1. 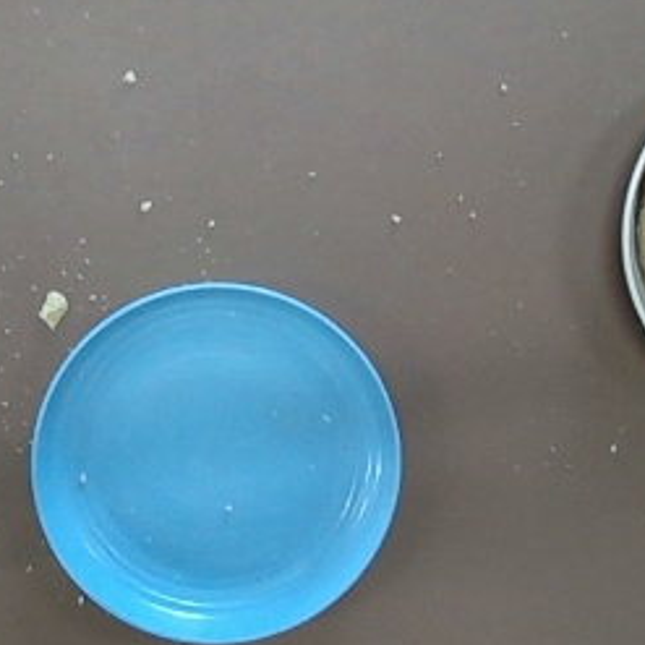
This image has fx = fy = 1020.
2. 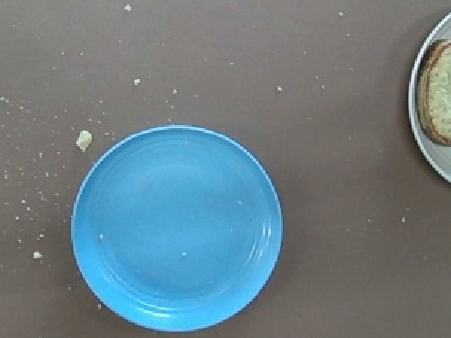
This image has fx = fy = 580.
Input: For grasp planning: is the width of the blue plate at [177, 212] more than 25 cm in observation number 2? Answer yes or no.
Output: no
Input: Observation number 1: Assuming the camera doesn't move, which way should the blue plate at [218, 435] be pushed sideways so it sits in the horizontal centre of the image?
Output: right
